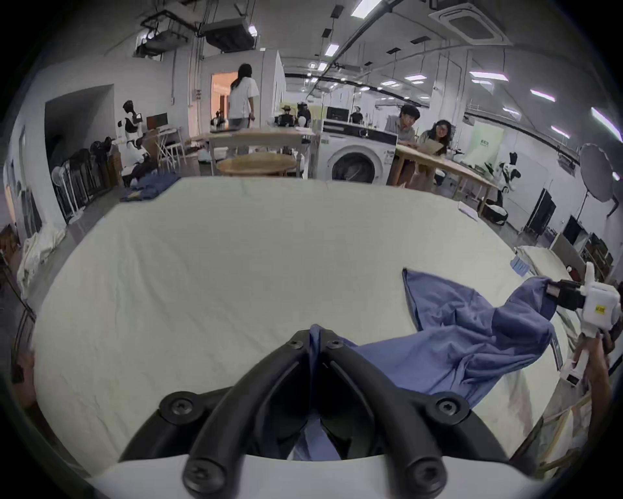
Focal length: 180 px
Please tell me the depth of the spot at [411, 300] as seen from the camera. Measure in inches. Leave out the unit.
12.8
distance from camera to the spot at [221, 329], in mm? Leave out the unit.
253
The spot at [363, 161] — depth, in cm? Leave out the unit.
125.9
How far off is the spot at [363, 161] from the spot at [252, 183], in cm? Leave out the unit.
91.4
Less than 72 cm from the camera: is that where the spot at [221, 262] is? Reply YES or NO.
YES.
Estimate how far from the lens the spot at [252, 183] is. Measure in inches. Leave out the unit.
28.9
